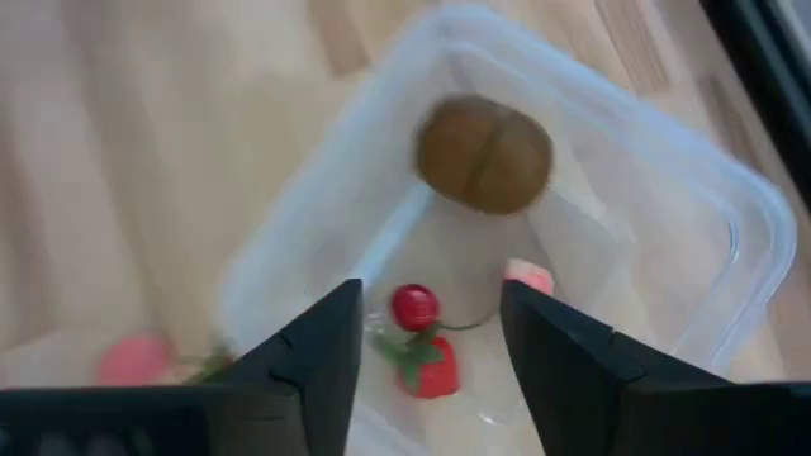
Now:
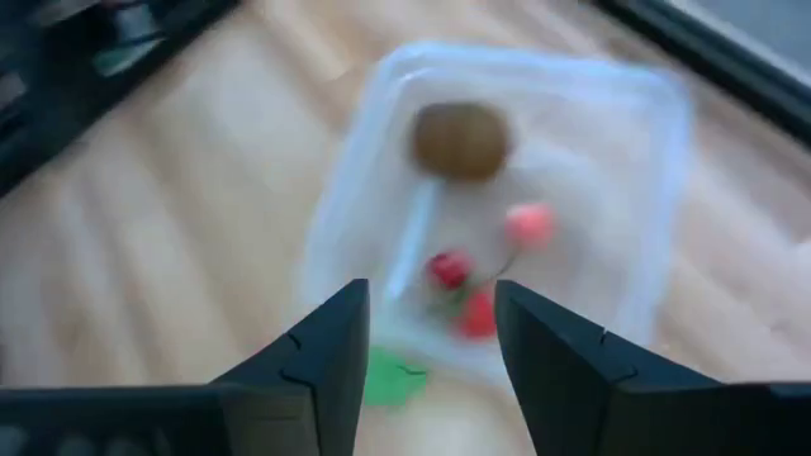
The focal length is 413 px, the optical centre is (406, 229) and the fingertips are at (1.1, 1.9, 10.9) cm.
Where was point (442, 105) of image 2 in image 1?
[482, 102]
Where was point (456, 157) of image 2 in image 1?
[475, 177]
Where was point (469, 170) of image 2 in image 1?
[484, 197]
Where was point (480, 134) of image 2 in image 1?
[519, 162]
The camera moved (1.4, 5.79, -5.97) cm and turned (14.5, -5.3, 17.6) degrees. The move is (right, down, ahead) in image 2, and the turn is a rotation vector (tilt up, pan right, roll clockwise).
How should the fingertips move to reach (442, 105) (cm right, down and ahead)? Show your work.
Same point in image 1: (482, 102)
Lens distortion: small
With the camera's turn undone = (482, 102) rotated by (-14.5, 5.3, -17.6) degrees = (492, 186)
Parallax in y = 186 - 105 = 81 px
Pixels from centre = 186 - 229 = -43 px
Depth = (focal length * move down - pixels from centre * move ahead) / parallax = (413 * 5.79 - (-43) * (-5.97)) / 81 = (2391.27 - 256.71) / 81 = 2134.56 / 81 = 26.4 cm
Right of the camera = (x - centre x) * depth / focal length = (442 - 406) * 26.4 / 413 = 2.3 cm
Down from the camera = (y - centre y) * depth / focal length = (105 - 229) * 26.4 / 413 = -7.9 cm
Offset = (right, down, depth) - fingertips = (2.3, -7.9, 26.4) - (1.1, 1.9, 10.9) = (1.2, -9.8, 15.5) cm
Between the fingers? no
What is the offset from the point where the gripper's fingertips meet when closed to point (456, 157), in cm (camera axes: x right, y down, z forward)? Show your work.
Same point in image 1: (475, 177)
Lens distortion: small
With the camera's turn undone = (475, 177) rotated by (-14.5, 5.3, -17.6) degrees = (511, 256)
Parallax in y = 256 - 157 = 99 px
Pixels from centre = 256 - 229 = 27 px
Depth = (focal length * move down - pixels from centre * move ahead) / parallax = (413 * 5.79 - 27 * (-5.97)) / 99 = (2391.27 - (-161.19)) / 99 = 2552.46 / 99 = 25.8 cm
Right of the camera = (x - centre x) * depth / focal length = (456 - 406) * 25.8 / 413 = 3.1 cm
Down from the camera = (y - centre y) * depth / focal length = (157 - 229) * 25.8 / 413 = -4.5 cm
Offset = (right, down, depth) - fingertips = (3.1, -4.5, 25.8) - (1.1, 1.9, 10.9) = (2.0, -6.4, 14.9) cm
Between the fingers? no
